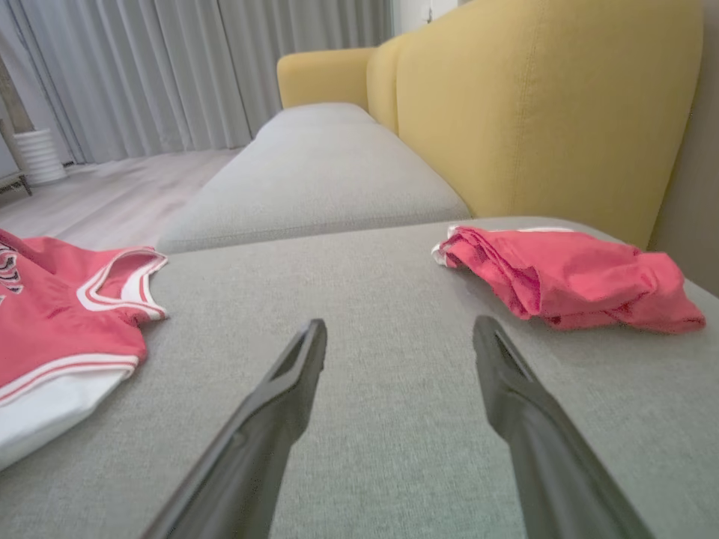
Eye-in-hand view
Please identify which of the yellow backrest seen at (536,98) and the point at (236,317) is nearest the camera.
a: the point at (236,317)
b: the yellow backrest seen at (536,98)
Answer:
a: the point at (236,317)
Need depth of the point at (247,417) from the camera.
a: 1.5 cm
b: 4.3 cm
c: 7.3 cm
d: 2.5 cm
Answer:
c: 7.3 cm
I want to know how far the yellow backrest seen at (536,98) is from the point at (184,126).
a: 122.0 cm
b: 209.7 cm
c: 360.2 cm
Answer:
c: 360.2 cm
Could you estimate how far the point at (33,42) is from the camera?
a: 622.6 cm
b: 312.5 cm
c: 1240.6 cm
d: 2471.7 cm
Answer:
b: 312.5 cm
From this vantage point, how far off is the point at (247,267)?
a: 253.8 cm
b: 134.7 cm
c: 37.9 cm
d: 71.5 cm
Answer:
c: 37.9 cm
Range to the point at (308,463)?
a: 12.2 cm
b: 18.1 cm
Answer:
b: 18.1 cm
